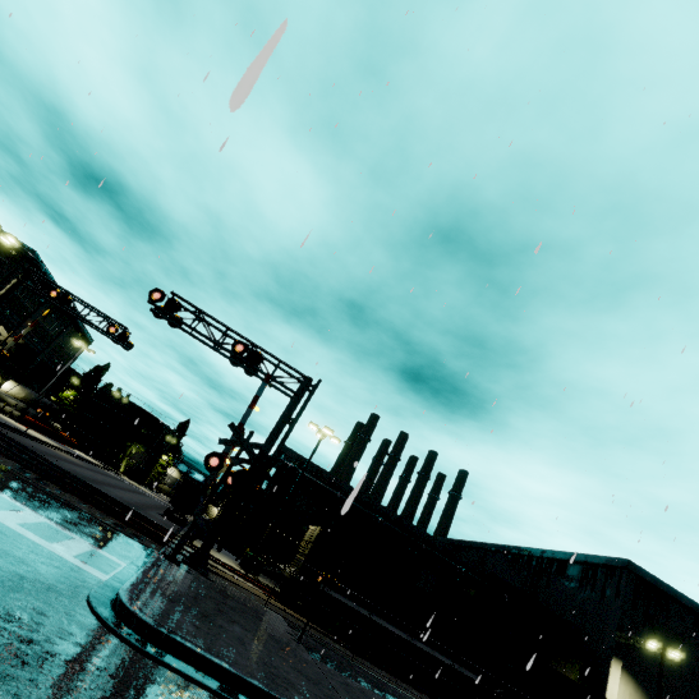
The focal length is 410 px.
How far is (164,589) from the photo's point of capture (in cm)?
891

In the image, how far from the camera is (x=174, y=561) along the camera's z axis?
13.0m

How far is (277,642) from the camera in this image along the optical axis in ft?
34.7

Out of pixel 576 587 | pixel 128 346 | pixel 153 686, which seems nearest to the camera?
pixel 153 686

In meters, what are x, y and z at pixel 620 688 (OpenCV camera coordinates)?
(21.42, 27.16, 32.69)

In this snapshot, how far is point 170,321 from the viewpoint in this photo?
18.0 meters

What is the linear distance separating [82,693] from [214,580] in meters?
11.7

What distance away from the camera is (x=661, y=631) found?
35884 millimetres

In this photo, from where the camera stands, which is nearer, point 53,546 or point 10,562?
point 10,562

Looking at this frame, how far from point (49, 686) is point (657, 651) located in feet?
158

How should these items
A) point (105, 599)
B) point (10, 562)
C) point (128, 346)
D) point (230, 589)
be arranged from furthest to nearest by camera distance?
point (128, 346), point (230, 589), point (105, 599), point (10, 562)

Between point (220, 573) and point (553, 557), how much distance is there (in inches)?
1534

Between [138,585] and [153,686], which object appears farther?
[138,585]

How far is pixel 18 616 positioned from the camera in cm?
473

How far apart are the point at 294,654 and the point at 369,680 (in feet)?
20.4

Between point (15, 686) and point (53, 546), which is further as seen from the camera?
point (53, 546)

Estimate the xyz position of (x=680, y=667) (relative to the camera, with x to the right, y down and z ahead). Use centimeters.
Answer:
(2781, 2711, 3508)

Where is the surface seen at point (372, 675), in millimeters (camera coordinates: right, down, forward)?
(838, 12895, 15580)

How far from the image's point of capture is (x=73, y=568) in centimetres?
768

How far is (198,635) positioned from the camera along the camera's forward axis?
281 inches

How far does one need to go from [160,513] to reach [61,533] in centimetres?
3146

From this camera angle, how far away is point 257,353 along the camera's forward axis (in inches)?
694

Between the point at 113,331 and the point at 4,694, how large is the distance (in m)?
24.9
